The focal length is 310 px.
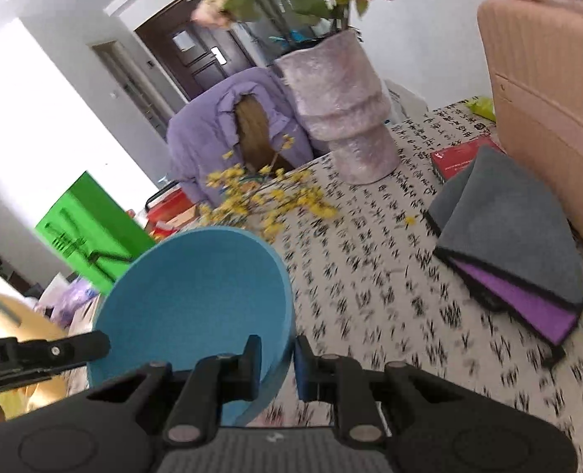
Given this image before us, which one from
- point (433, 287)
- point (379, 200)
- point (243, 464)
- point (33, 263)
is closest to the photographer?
point (243, 464)

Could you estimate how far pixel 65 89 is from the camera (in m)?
1.965

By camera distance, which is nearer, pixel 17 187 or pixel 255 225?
pixel 255 225

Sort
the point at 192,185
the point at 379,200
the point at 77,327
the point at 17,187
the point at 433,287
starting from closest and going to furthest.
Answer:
the point at 433,287 → the point at 379,200 → the point at 77,327 → the point at 192,185 → the point at 17,187

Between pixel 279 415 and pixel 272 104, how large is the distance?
3.138ft

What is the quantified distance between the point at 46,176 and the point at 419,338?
11.551ft

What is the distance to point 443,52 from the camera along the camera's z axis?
2.038 feet

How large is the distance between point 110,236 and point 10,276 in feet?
14.287

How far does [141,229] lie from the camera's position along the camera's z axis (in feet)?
2.108

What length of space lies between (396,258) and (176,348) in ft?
0.896

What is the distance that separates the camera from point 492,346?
9.06 inches

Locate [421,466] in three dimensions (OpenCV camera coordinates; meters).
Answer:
(0.024, 0.040, 0.040)

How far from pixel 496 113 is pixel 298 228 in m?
0.347

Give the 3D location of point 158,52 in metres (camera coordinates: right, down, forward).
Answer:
(-1.913, -2.824, 3.727)

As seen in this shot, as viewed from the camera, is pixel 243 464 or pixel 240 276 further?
pixel 240 276

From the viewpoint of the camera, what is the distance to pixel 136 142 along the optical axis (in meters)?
2.730

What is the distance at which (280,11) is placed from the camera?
0.990ft

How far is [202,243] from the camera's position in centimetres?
19.4

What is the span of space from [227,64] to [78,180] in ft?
14.131

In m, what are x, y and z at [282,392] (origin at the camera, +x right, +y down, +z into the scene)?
(-0.008, 0.168, 0.304)

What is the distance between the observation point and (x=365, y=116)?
40.4cm

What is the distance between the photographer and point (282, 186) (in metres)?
0.569

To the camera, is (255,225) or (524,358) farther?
(255,225)
